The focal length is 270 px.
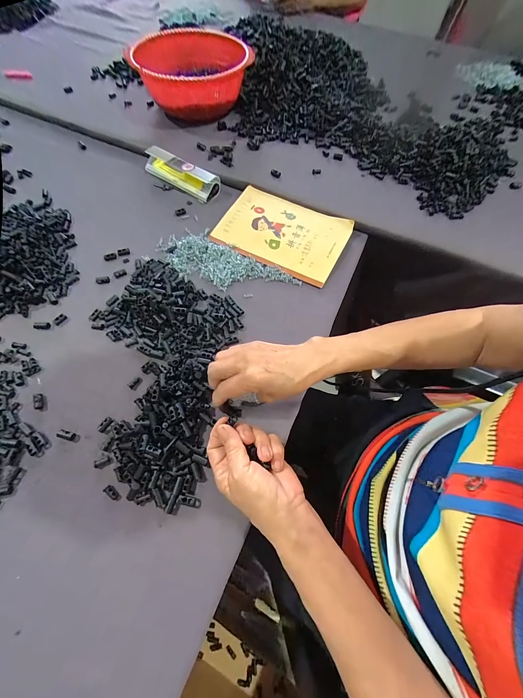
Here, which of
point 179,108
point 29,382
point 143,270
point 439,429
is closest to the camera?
point 439,429

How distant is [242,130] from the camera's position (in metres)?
0.577

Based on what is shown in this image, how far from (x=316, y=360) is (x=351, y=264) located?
0.228 meters

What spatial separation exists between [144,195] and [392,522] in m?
0.649

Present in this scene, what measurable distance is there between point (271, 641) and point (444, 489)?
16.02 inches

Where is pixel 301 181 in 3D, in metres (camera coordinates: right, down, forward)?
(0.076, -0.320, 0.515)

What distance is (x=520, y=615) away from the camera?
132 millimetres

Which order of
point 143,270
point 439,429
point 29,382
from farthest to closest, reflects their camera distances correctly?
1. point 143,270
2. point 29,382
3. point 439,429

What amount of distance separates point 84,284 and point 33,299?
69mm

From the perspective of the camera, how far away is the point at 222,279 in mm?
417

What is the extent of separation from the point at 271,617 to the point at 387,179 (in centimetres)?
86.6

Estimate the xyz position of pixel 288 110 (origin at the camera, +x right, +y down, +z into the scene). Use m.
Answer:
(0.060, -0.523, 0.590)

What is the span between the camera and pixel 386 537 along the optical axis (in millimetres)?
270

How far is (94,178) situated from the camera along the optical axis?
0.568 m

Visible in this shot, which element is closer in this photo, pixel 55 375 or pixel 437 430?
pixel 437 430

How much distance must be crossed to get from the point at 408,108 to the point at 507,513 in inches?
33.21

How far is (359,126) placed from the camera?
56.3 cm

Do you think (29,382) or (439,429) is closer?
(439,429)

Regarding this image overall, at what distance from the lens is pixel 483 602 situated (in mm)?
149

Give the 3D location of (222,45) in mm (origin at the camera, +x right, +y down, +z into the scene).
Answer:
(-82, -644, 571)

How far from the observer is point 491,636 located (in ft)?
0.461

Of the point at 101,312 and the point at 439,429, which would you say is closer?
the point at 439,429

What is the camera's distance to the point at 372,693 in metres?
0.189
